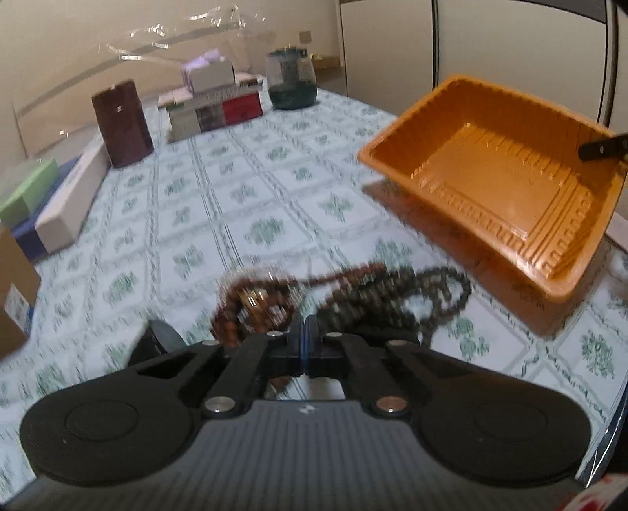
Give the depth of the spot at pixel (121, 308) relative to the camera. (in cm) Answer in JSON.
=> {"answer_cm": 23.8}
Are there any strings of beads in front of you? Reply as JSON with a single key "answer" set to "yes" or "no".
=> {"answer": "yes"}
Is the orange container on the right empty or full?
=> The orange container is empty.
Checking: how far is the spot at pixel (501, 338) from my camera right now (cm)? Answer in JSON.
=> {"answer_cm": 17.1}
how far behind the orange tray at (397, 146), depth-wise, is the patterned tablecloth at (236, 189) (cm)? Answer in JSON.
=> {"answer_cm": 6.2}
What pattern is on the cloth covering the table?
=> green plant motifs in a grid
